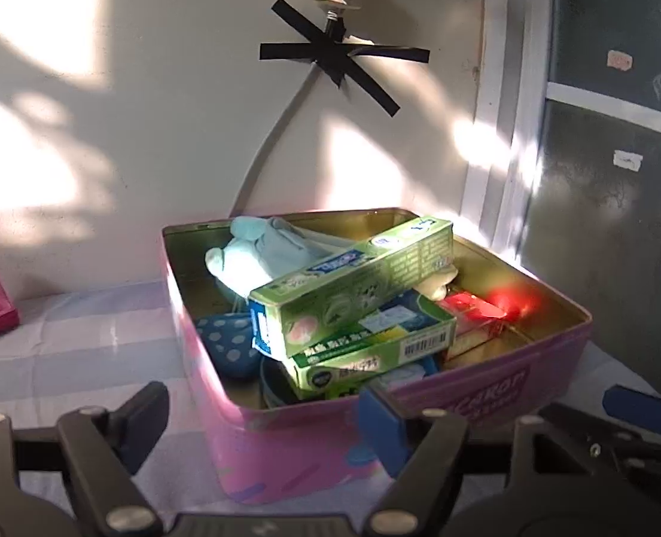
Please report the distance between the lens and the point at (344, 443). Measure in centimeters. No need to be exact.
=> 20 centimeters
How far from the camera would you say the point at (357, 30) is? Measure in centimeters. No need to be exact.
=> 43 centimeters
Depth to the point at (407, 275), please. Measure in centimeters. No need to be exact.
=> 32 centimeters
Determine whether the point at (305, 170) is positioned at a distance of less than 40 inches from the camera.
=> yes
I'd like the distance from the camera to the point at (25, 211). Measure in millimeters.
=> 336 millimeters
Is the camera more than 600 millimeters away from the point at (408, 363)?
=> no
